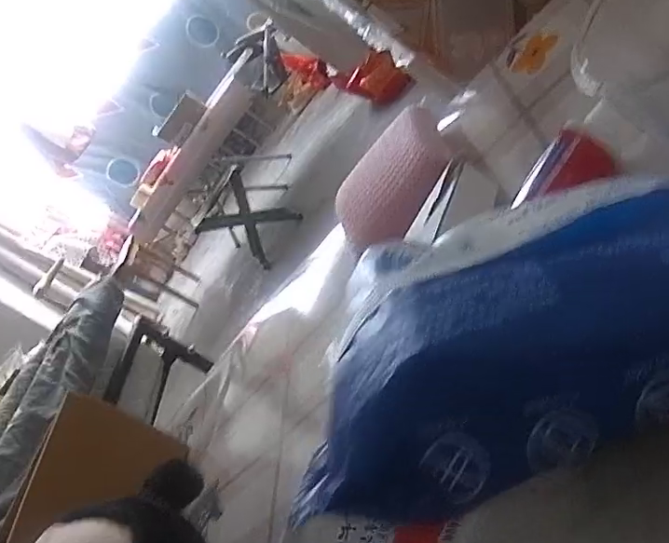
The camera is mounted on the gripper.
Query: Quick one: depth of the surface at [321, 341]? Use a full sentence.
Result: The surface at [321, 341] lies at roughly 0.42 m from the camera.
Query: How far off is the surface at [91, 97] from whoever took this picture? Use a full sentence.
Result: The range from the camera to the surface at [91, 97] is 3.82 m.
Query: distance camera the surface at [288, 186]
Use a full sentence.
Result: The camera sees the surface at [288, 186] at a depth of 2.84 m.
